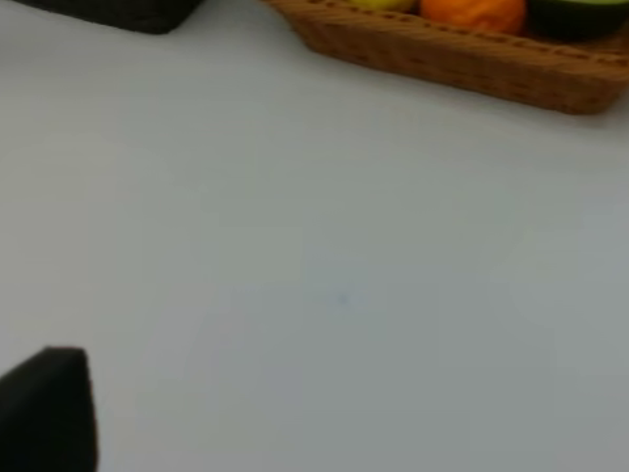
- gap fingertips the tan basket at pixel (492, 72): 43.2 cm.
